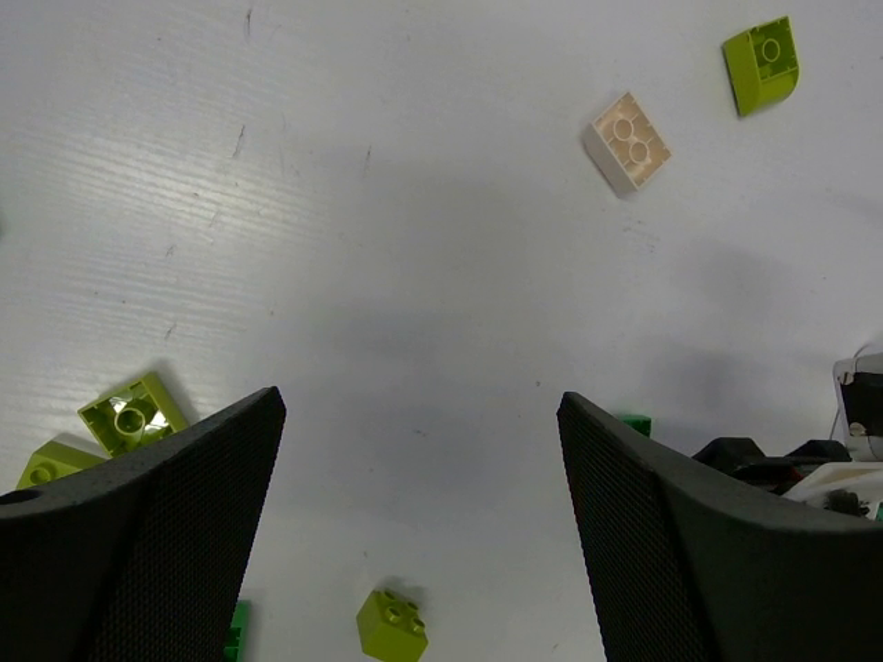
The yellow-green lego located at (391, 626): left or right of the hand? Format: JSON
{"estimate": "left"}
